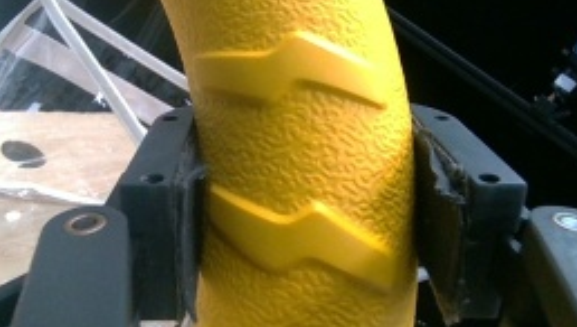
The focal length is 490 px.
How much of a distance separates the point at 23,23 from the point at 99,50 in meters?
0.067

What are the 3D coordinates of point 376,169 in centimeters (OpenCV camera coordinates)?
(1.6, 0.1, 8.7)

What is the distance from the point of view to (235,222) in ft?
0.281

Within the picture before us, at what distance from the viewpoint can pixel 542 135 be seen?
3.741 ft

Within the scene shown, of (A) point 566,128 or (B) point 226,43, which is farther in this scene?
(A) point 566,128

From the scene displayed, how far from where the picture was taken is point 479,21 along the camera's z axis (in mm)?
1198

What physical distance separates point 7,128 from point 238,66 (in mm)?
404

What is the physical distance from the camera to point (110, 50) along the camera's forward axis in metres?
0.421

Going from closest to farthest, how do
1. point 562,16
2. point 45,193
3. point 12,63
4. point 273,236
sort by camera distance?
1. point 273,236
2. point 12,63
3. point 45,193
4. point 562,16

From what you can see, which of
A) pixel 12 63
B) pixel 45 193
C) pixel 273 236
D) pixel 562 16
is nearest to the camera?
pixel 273 236

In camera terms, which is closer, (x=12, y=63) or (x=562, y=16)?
(x=12, y=63)

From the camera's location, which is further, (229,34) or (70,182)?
(70,182)

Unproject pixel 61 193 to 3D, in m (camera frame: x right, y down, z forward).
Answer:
(-0.242, 0.032, 0.508)

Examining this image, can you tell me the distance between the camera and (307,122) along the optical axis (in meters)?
0.084

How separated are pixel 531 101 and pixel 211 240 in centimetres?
122.2

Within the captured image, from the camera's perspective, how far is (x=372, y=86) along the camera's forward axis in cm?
8.7

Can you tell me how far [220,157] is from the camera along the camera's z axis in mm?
89

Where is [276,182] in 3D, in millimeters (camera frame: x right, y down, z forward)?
(-2, 3, 84)

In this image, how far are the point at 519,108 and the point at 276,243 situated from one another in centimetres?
120.4

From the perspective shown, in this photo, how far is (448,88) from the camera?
4.045 ft

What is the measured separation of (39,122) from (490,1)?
3.597 feet

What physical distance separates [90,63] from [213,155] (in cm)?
27.2

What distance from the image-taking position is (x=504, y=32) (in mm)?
1179
